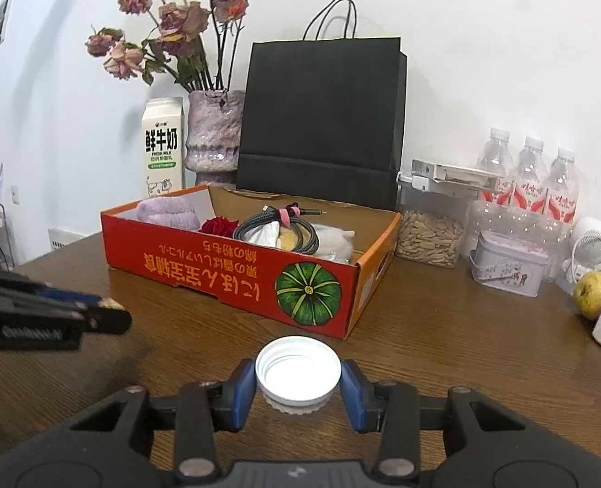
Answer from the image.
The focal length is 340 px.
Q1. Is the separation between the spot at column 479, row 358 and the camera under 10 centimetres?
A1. No.

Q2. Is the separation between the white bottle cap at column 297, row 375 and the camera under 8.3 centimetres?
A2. No.

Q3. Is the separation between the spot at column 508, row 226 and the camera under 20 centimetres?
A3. No.

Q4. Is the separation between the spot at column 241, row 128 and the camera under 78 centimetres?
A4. Yes.

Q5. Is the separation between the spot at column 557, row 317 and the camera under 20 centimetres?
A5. No.

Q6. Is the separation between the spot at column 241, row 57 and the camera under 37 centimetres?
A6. No.

